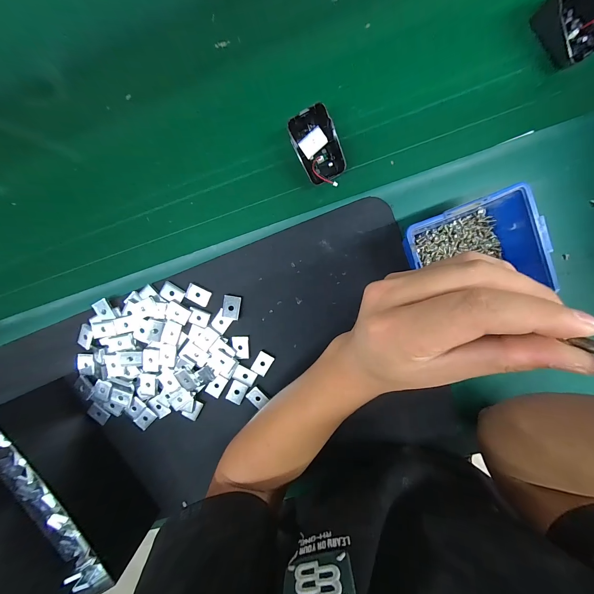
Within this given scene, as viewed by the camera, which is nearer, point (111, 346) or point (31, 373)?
point (111, 346)

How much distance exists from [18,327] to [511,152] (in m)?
0.711

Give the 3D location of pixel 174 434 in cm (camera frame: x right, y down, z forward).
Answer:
(-15.9, 17.9, 34.3)

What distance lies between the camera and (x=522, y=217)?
9.56 inches

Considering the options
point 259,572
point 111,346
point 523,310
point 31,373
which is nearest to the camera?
point 523,310

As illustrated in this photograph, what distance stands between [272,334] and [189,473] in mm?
214

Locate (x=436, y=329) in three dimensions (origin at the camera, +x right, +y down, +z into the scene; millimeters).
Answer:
(60, 14, 114)

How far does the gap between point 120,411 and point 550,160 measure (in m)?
0.585

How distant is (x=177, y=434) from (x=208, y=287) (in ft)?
0.645

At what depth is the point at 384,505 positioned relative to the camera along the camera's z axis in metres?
0.231

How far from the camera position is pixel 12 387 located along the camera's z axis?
1.459ft

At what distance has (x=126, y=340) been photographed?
321mm

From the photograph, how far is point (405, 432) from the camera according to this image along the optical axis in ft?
1.072

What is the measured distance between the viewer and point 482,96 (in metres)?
0.288

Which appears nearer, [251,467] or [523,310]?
[523,310]

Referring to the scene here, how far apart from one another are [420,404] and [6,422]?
48.6 cm

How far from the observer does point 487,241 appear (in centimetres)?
27.9

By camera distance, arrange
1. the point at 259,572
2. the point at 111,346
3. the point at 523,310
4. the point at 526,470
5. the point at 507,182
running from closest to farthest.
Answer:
the point at 523,310 < the point at 259,572 < the point at 526,470 < the point at 507,182 < the point at 111,346

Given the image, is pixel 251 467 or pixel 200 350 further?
pixel 200 350

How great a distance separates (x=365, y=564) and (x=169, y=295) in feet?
1.009

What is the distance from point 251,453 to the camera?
249mm

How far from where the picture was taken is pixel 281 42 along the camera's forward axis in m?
0.826

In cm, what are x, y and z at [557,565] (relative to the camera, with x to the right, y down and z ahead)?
(17.4, 18.0, 17.6)
